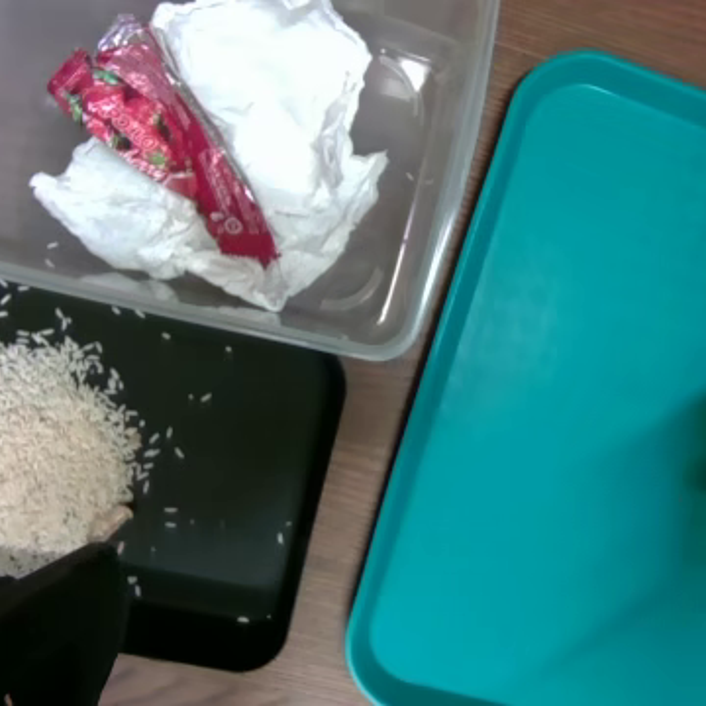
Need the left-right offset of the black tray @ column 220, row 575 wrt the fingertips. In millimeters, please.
I need to move sideways to line up with the black tray, and the move is 126 mm left.
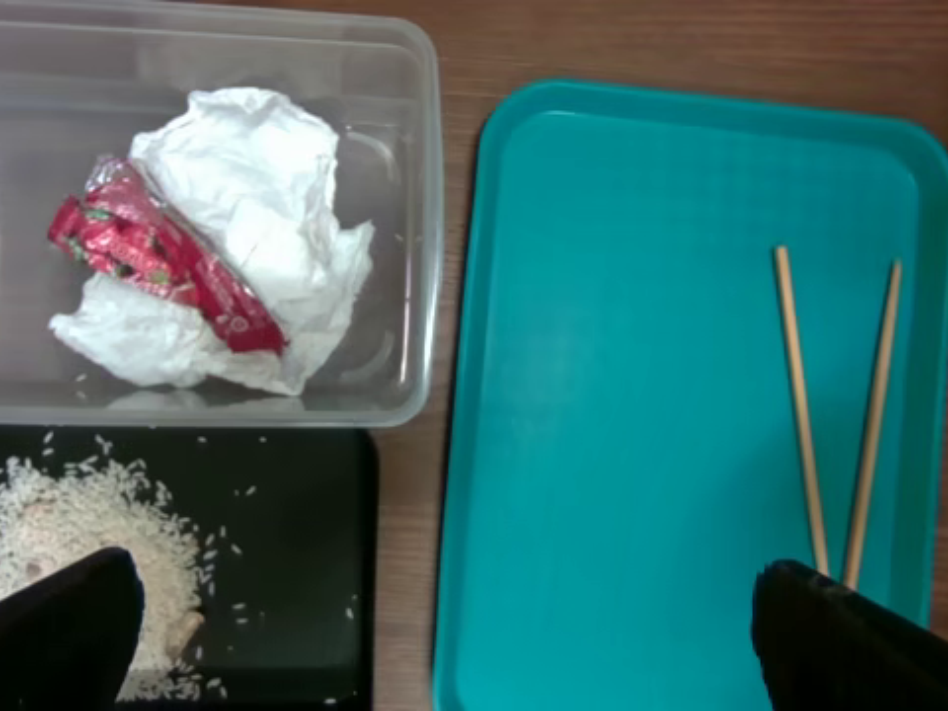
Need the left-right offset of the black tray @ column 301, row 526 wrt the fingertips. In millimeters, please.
I need to move sideways to line up with the black tray, and the move is 89 mm left.
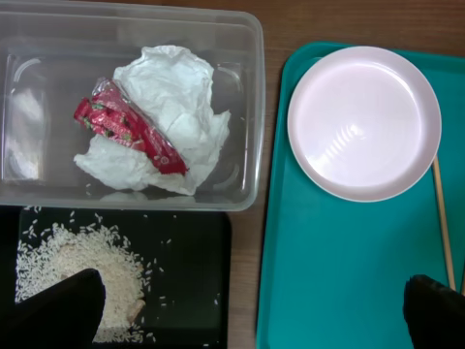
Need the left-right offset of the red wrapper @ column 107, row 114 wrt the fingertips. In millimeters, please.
I need to move sideways to line up with the red wrapper, and the move is 164 mm left.
